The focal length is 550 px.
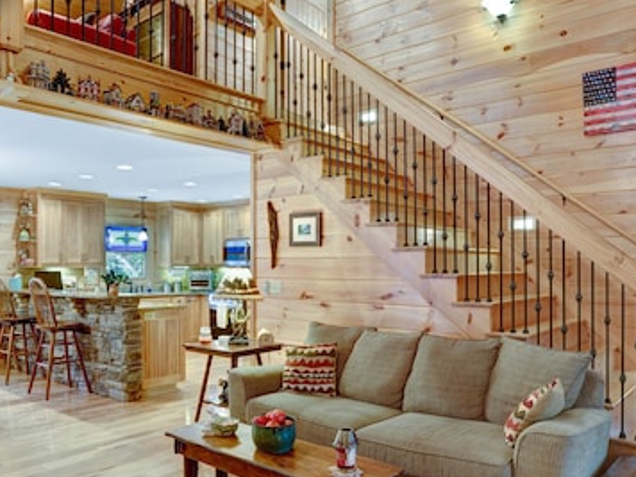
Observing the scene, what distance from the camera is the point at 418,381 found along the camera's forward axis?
10.8 feet

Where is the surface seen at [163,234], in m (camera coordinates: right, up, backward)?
(-2.59, 0.04, -9.24)

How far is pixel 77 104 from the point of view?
151 inches

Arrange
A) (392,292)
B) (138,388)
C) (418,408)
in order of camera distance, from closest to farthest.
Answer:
1. (418,408)
2. (392,292)
3. (138,388)

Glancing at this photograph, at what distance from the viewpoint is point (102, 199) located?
823 cm

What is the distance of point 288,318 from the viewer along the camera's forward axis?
4783 millimetres

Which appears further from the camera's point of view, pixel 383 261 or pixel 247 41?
pixel 247 41

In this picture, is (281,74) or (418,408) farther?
(281,74)

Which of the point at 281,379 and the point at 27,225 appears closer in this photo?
the point at 281,379

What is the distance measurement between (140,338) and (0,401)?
4.69ft

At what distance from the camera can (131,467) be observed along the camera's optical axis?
3.42 meters

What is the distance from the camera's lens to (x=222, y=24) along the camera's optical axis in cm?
613

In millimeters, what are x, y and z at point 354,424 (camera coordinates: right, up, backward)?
(200, -1032, -3009)

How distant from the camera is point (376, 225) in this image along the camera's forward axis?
4015 millimetres

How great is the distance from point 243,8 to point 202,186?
2.74m

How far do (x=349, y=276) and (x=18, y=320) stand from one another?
3.96 m

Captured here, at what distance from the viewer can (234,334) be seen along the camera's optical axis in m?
4.31

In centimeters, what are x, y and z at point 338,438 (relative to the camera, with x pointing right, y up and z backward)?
(8, -83, -225)

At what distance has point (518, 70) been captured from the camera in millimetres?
4462

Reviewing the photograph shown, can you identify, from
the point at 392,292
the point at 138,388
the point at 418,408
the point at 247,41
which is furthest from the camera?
the point at 247,41

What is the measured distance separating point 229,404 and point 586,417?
2.22m

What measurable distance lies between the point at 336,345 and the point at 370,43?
3099 mm

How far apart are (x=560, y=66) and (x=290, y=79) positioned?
7.74 feet
